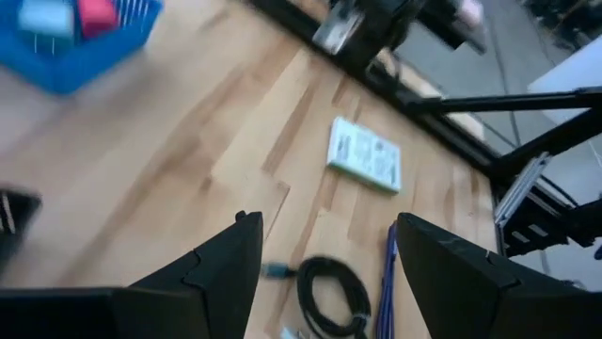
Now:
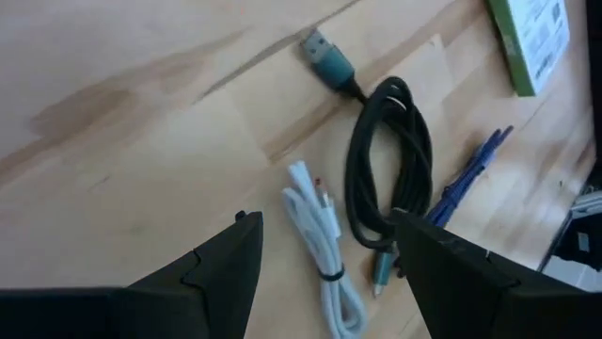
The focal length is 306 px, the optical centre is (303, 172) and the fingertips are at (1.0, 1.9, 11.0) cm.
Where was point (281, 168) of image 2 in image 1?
[276, 338]
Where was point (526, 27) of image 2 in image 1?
[366, 168]
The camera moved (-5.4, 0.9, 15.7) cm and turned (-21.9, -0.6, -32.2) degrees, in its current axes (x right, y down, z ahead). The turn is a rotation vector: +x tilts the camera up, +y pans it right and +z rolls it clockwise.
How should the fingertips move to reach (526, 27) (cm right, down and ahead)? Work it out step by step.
Same point in image 1: (366, 168)
Lens distortion: small
Corrected for the turn = (366, 168) rotated by (21.9, 0.6, 32.2) degrees = (398, 90)
Parallax in x = 398 - 526 = -128 px
Pixels from centre = 398 - 303 = 95 px
Depth = (focal length * move right - pixels from centre * move ahead) / parallax = (306 * (-5.4) - 95 * 15.7) / (-128) = (-1652.4 - 1491.5) / (-128) = -3143.9 / (-128) = 24.6 cm
Right of the camera: about 18.2 cm
Down from the camera: about -11.8 cm
From the fingertips = (right, down, depth) - fingertips = (18.2, -11.8, 24.6) - (1.0, 1.9, 11.0) = (17.2, -13.7, 13.6) cm
Is that point where the fingertips would close? no
